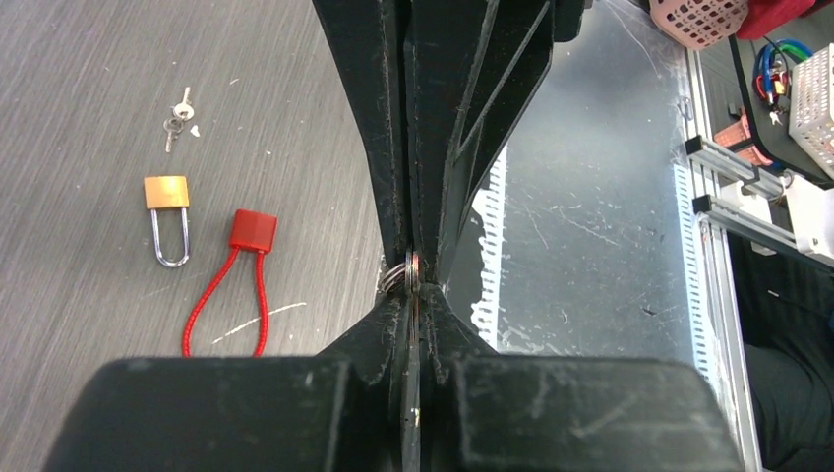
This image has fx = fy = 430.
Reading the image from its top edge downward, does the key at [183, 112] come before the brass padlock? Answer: Yes.
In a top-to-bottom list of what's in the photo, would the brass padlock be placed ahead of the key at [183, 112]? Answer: No.
